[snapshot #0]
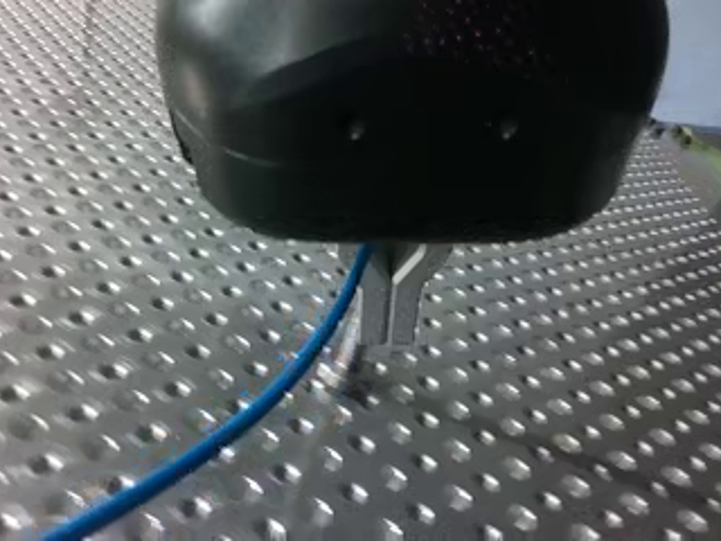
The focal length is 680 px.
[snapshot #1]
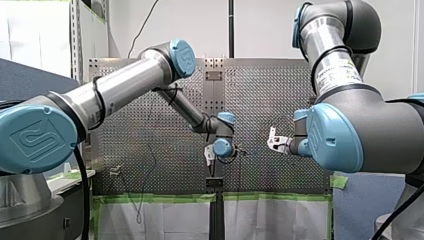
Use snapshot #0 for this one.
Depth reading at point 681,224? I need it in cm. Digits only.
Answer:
47.1
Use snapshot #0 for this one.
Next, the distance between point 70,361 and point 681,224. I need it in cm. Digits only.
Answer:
40.8
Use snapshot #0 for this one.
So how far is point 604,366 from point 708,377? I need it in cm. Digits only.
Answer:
5.3
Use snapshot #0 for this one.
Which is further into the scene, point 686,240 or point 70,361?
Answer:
point 686,240
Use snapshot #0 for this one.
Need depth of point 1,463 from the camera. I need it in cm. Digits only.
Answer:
16.8
